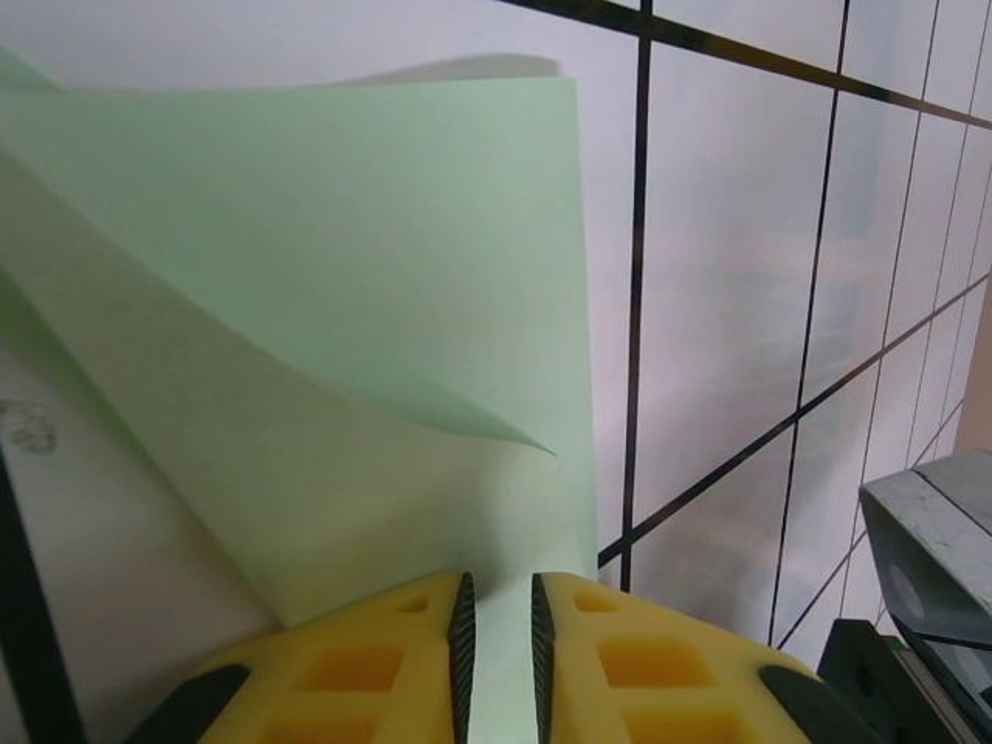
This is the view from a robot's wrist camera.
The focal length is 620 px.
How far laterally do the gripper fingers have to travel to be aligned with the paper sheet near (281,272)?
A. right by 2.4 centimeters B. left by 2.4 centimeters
B.
